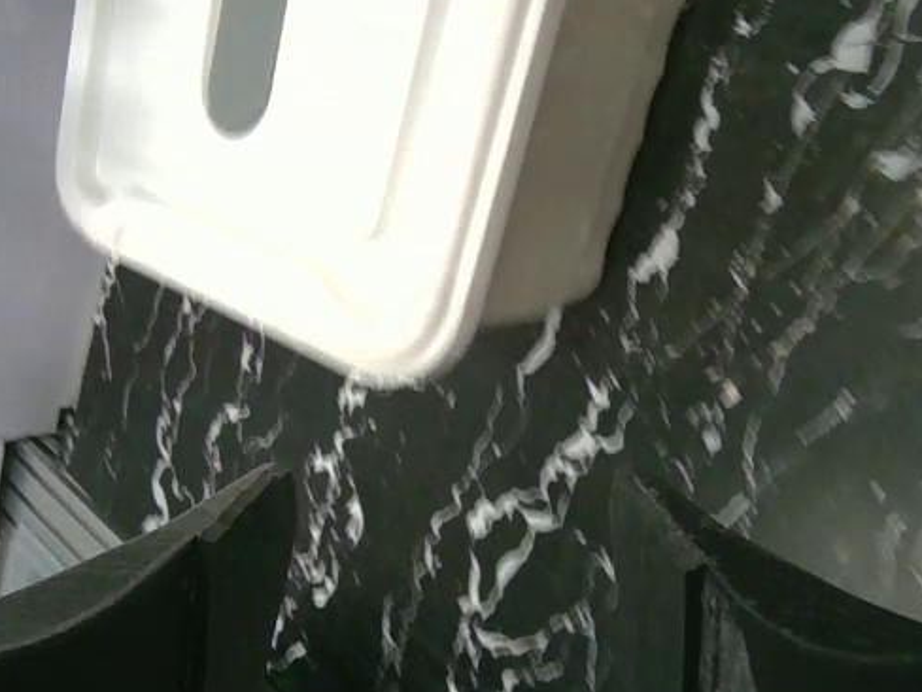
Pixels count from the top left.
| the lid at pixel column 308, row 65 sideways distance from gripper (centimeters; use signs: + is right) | -4.7 |
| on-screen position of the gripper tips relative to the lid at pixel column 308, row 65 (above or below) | below |
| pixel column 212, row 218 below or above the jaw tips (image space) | above |
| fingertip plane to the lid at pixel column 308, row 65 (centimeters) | 16.1 |
